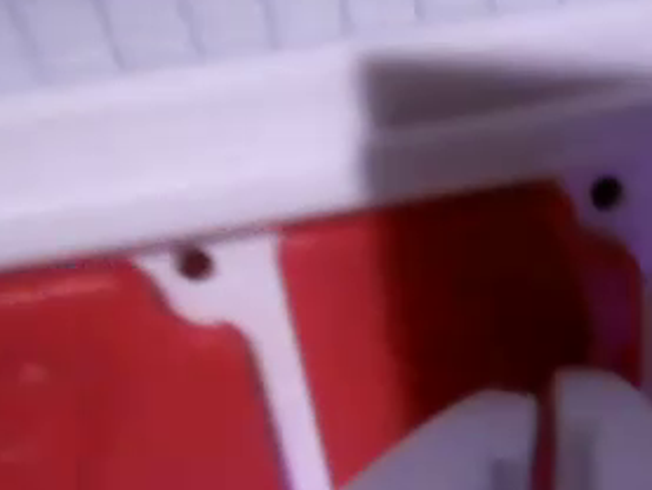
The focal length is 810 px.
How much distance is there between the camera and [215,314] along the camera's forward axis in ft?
0.204

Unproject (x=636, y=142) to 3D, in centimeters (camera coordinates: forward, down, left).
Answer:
(5.6, -0.7, -2.2)

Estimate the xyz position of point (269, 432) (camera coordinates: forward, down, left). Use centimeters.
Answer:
(6.6, 1.5, 0.5)

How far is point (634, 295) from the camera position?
6.4 centimetres

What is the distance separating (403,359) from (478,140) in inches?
0.75

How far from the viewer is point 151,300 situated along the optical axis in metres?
0.061

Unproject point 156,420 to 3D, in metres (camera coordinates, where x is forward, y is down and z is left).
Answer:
(0.065, 0.014, 0.013)

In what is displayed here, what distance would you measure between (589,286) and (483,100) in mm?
18

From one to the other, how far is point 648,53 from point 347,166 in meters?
0.022

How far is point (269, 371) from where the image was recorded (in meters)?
0.065

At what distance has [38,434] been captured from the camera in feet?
0.210

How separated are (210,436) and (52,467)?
12mm

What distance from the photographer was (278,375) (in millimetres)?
65

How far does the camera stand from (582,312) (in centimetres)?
6.3

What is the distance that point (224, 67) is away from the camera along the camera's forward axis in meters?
0.056

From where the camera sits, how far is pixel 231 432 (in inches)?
2.58

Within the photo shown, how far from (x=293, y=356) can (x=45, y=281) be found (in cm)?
1.8
